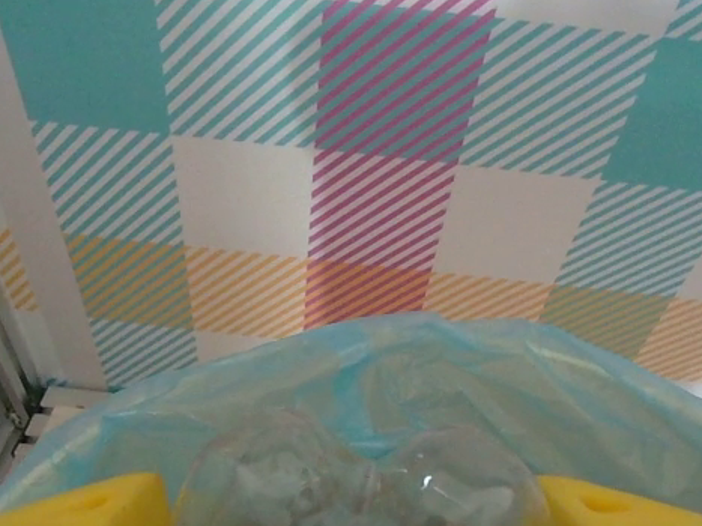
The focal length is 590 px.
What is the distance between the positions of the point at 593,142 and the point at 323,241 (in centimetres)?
17.9

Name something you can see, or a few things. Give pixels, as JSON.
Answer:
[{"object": "clear bottle", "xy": [305, 498]}]

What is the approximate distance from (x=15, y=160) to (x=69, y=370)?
216 millimetres

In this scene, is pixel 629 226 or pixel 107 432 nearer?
pixel 107 432

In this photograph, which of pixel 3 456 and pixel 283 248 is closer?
pixel 283 248

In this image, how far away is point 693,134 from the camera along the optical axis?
0.341 meters

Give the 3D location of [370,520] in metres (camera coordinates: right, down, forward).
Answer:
(0.003, 0.038, 0.085)

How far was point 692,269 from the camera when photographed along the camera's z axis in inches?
15.98

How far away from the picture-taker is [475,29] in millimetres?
309

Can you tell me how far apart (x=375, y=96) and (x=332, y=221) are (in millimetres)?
92

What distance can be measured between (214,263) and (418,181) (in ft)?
0.522

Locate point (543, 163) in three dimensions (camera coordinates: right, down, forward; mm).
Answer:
(116, -60, 358)

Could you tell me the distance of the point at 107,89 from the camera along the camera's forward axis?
340mm

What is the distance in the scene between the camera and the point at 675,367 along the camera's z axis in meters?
0.471

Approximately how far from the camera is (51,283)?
0.446 metres

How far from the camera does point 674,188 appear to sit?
36.5cm

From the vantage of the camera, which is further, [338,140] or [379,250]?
[379,250]

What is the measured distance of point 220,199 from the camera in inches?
15.25
